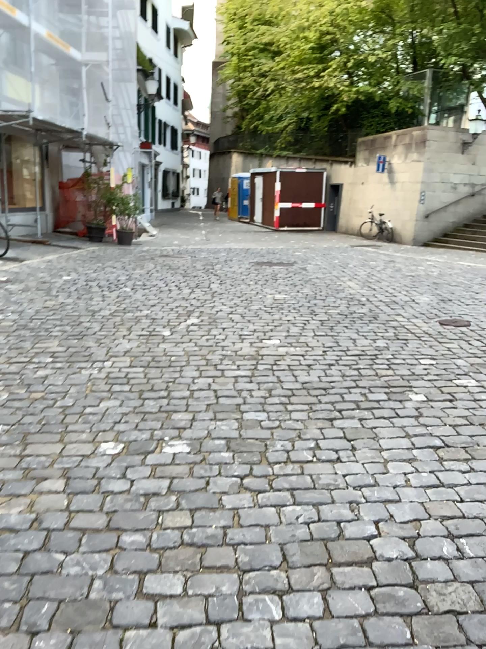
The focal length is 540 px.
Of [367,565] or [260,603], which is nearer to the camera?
[260,603]

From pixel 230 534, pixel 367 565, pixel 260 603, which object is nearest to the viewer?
pixel 260 603

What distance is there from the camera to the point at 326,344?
4621 millimetres

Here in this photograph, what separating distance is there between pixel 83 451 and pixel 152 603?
1.17 m

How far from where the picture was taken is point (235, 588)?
1.86m

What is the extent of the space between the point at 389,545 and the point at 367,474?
51 cm

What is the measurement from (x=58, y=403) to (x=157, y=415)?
686 mm

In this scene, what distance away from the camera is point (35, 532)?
7.11 feet

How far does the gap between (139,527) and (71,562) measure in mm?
296

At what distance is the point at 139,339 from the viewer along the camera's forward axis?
15.8ft

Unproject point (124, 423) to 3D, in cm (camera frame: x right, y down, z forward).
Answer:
(-70, 58, 314)

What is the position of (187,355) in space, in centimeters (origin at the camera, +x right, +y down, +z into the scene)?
(-46, 26, 439)

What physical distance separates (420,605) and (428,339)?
10.7 ft

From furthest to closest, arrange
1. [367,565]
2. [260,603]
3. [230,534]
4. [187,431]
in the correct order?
1. [187,431]
2. [230,534]
3. [367,565]
4. [260,603]

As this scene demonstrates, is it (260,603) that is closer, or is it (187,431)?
(260,603)

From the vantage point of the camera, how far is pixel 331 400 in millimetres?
3443

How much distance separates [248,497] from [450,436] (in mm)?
1238

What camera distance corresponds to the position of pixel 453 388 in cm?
365

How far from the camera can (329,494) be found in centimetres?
240

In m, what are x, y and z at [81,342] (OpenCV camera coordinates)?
(-1.43, 0.17, 4.77)

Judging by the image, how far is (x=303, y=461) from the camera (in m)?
2.69

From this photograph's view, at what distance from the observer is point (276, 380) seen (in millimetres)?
3811
